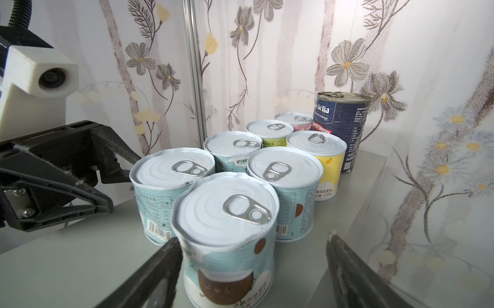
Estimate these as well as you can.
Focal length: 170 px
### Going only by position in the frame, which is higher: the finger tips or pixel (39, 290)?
the finger tips

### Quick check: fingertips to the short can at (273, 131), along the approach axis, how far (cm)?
roughly 18.8 centimeters

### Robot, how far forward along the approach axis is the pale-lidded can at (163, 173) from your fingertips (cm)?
roughly 7.0 centimeters

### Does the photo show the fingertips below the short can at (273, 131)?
yes

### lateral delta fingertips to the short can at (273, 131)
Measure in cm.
3.4 centimeters to the right

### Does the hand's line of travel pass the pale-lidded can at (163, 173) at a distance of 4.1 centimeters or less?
no

